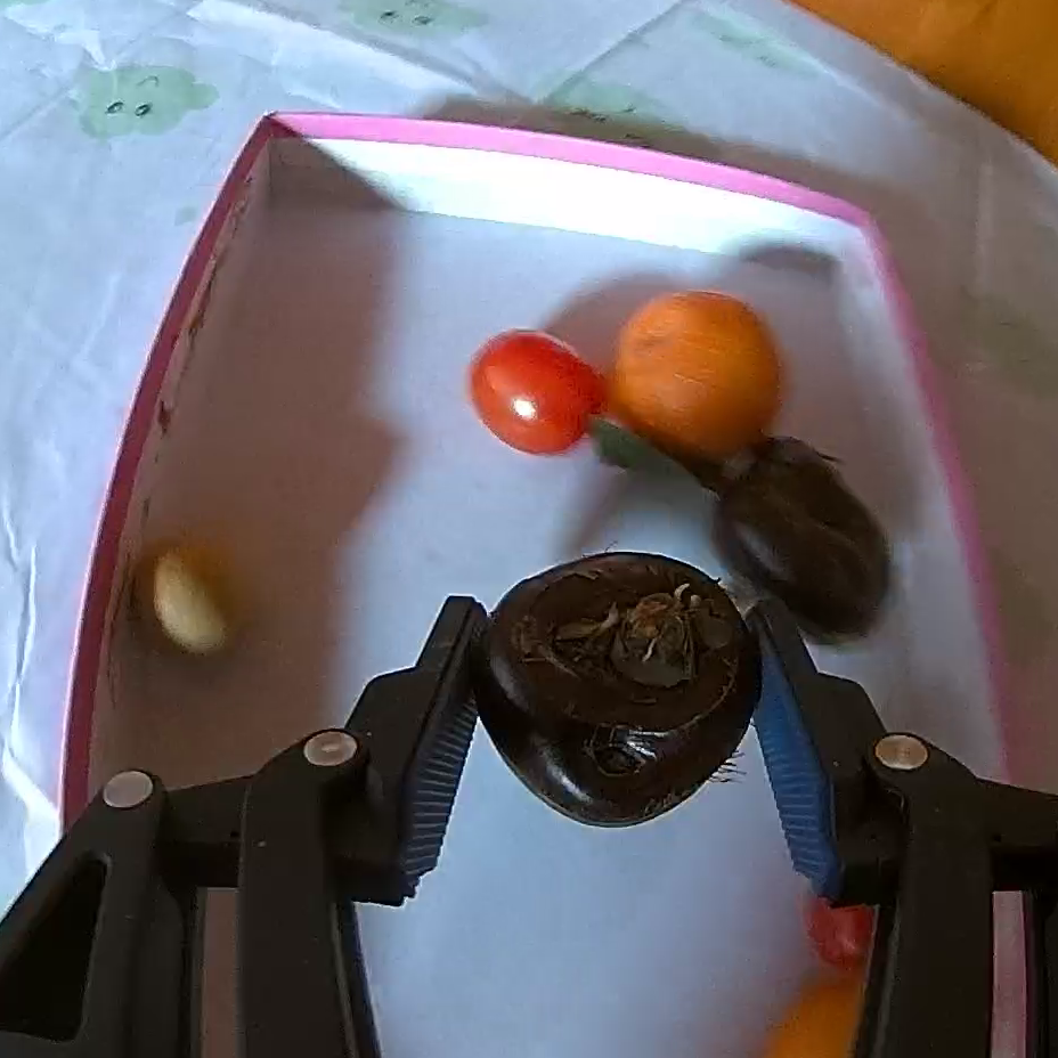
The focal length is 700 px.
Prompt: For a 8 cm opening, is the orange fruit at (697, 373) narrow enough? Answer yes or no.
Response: Yes.

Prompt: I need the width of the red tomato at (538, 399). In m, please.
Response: Best guess: 0.028 m.

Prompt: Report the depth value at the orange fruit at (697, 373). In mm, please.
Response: Around 147 mm.

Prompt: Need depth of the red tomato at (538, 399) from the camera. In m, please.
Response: Its depth is about 0.148 m.

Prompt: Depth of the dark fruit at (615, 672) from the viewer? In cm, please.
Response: That's 9.7 cm.

